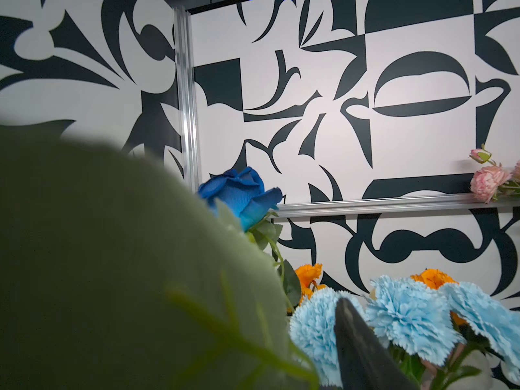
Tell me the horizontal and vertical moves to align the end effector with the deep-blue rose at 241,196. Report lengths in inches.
1.2 left, then 0.5 up
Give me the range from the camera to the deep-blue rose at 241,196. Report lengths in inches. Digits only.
6.1
